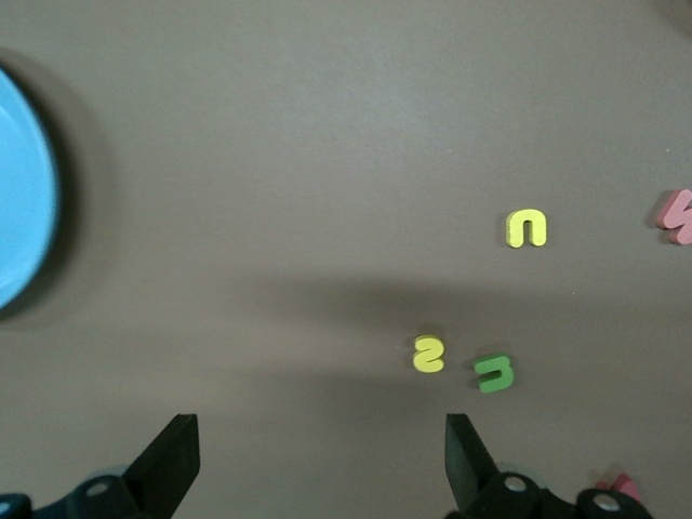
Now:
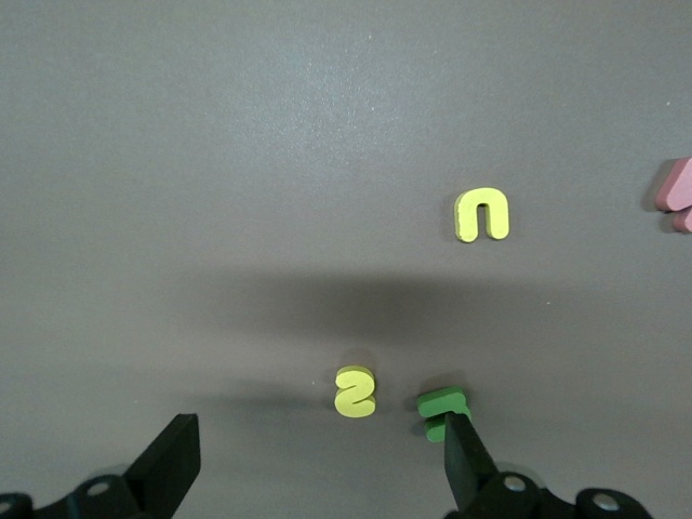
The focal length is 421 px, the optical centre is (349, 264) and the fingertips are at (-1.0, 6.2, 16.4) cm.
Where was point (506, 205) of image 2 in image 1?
[545, 222]
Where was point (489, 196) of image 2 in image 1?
[532, 215]
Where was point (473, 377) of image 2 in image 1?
[515, 346]
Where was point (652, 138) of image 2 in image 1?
[654, 175]
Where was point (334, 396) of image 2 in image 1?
[413, 356]
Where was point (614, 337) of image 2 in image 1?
[622, 322]
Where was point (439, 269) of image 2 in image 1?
[493, 267]
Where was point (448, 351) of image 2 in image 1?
[497, 327]
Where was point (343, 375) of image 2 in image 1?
[420, 341]
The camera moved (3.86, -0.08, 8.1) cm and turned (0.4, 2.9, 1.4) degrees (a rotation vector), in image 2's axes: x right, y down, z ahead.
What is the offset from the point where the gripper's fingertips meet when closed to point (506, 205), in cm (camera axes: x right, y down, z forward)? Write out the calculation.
Match in image 1: (545, 222)
Lens distortion: small
Without the rotation = (545, 222) rotated by (-0.4, -2.9, -1.4) degrees = (519, 221)
Parallax in y = 221 - 205 = 16 px
Pixels from centre = 221 - 264 = -43 px
Depth = (focal length * move down - pixels from centre * move ahead) / parallax = (421 * (-0.08) - (-43) * 8.1) / 16 = (-33.68 - (-348.3)) / 16 = 314.62 / 16 = 19.7 cm
Right of the camera = (x - centre x) * depth / focal length = (506 - 349) * 19.7 / 421 = 7.3 cm
Down from the camera = (y - centre y) * depth / focal length = (205 - 264) * 19.7 / 421 = -2.8 cm
From the fingertips = (right, down, depth) - fingertips = (7.3, -2.8, 19.7) - (-1.0, 6.2, 16.4) = (8.3, -9.0, 3.3) cm
Between the fingers? no
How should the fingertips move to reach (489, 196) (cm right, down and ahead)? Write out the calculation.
Match in image 1: (532, 215)
Lens distortion: small
Without the rotation = (532, 215) rotated by (-0.4, -2.9, -1.4) degrees = (506, 215)
Parallax in y = 215 - 196 = 19 px
Pixels from centre = 215 - 264 = -49 px
Depth = (focal length * move down - pixels from centre * move ahead) / parallax = (421 * (-0.08) - (-49) * 8.1) / 19 = (-33.68 - (-396.9)) / 19 = 363.22 / 19 = 19.1 cm
Right of the camera = (x - centre x) * depth / focal length = (489 - 349) * 19.1 / 421 = 6.4 cm
Down from the camera = (y - centre y) * depth / focal length = (196 - 264) * 19.1 / 421 = -3.1 cm
From the fingertips = (right, down, depth) - fingertips = (6.4, -3.1, 19.1) - (-1.0, 6.2, 16.4) = (7.4, -9.3, 2.7) cm
Between the fingers? no
